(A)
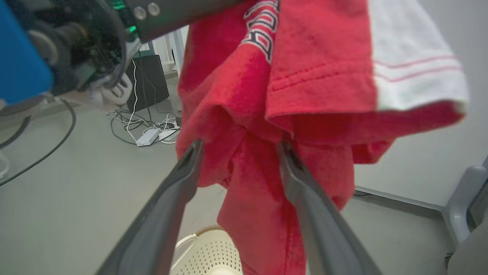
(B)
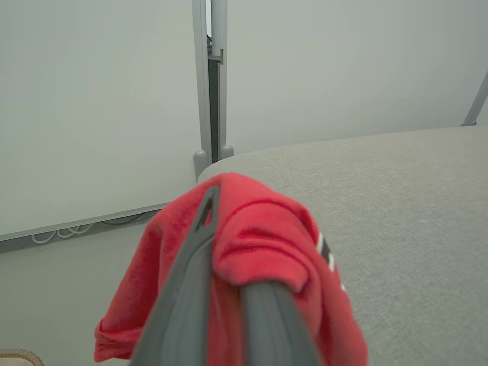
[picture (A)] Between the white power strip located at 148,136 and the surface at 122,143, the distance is 18 centimeters.
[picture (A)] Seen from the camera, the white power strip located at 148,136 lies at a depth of 119 centimeters.
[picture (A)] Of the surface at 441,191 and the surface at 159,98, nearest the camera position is the surface at 441,191.
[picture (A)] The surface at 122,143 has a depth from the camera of 120 centimeters.
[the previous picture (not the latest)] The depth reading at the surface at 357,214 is 63 centimeters.
